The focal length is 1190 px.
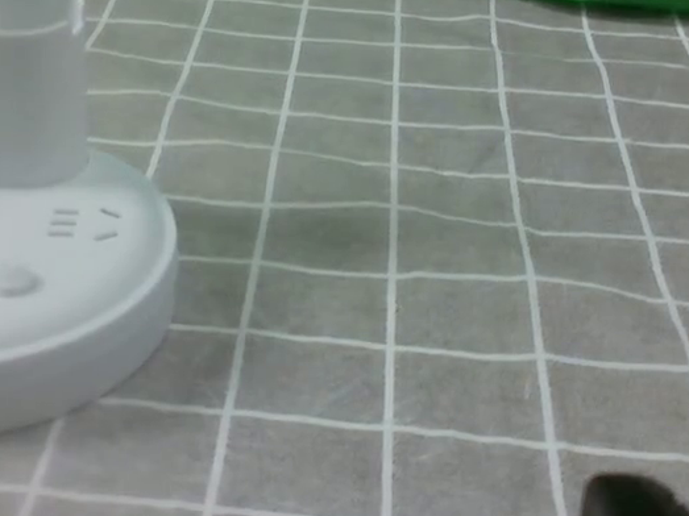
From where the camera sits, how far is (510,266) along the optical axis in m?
0.437

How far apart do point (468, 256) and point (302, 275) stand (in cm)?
6.3

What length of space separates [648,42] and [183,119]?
0.835ft

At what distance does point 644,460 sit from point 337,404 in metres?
0.093

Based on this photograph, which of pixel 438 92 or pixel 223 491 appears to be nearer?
pixel 223 491

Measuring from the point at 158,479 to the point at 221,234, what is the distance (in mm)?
124

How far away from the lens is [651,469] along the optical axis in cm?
35.6

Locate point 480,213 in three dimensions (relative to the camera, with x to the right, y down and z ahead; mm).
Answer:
(53, -17, 464)

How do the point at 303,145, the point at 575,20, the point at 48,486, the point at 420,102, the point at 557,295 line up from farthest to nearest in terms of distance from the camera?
the point at 575,20
the point at 420,102
the point at 303,145
the point at 557,295
the point at 48,486

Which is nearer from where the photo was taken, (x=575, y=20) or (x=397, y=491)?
(x=397, y=491)

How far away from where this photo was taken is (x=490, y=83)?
560mm

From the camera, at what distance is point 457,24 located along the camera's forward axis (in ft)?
2.018

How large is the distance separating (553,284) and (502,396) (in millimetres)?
68

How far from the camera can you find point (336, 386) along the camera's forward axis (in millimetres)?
374

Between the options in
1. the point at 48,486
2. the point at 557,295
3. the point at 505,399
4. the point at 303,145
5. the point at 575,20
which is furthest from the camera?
the point at 575,20

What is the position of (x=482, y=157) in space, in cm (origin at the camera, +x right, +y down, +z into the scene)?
(5.8, -4.2, 50.1)

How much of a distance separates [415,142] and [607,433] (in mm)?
180

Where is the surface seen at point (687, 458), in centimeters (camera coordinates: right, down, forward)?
(10.2, 6.0, 36.2)

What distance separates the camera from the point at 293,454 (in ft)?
1.142

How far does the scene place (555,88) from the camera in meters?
0.561

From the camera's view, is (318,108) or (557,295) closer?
(557,295)

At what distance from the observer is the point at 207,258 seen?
1.390 ft

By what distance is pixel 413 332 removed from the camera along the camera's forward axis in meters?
0.399
